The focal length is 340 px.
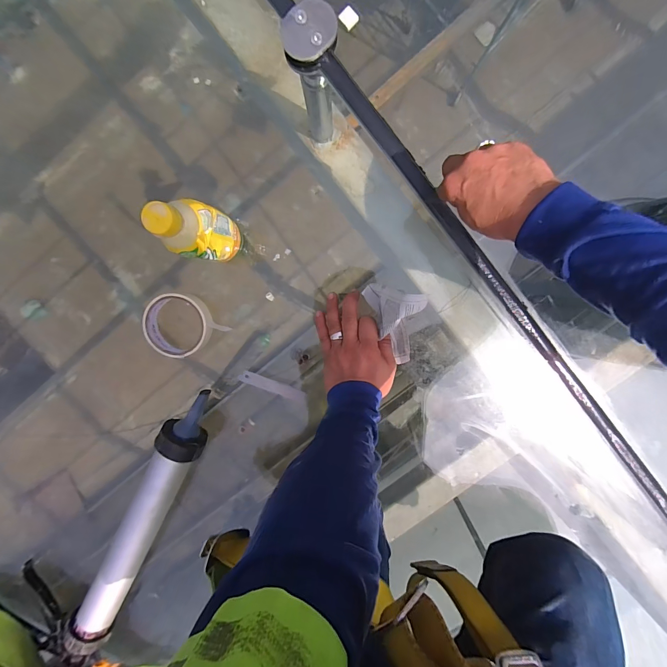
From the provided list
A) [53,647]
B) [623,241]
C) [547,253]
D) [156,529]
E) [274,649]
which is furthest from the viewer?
[53,647]

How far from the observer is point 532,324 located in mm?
475

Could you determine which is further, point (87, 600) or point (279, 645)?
point (87, 600)

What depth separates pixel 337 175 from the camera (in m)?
0.743

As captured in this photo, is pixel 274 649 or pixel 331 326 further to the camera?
pixel 331 326

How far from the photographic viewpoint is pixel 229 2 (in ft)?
2.178

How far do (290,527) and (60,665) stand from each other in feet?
2.307

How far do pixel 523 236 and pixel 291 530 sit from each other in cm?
30.0

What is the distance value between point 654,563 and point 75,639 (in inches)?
50.30

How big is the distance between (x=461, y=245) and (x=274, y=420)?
45.55 inches

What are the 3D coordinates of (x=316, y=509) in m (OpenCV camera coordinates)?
(-0.014, 0.139, 0.266)

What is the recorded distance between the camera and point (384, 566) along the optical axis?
421 millimetres

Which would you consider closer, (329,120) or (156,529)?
(156,529)

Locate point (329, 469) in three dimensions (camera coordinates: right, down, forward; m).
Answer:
(-0.004, 0.126, 0.313)

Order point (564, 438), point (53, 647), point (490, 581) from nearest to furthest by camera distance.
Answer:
point (490, 581), point (53, 647), point (564, 438)

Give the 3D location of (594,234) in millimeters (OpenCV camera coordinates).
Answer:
(193, -73, 250)

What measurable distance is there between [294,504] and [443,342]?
660mm

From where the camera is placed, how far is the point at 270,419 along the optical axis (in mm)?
1422

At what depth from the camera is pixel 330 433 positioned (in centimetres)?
37.5

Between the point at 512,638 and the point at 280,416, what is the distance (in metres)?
1.140

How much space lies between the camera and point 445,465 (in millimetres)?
1012

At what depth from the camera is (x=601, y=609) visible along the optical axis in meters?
0.403

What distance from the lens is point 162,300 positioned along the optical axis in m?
0.487
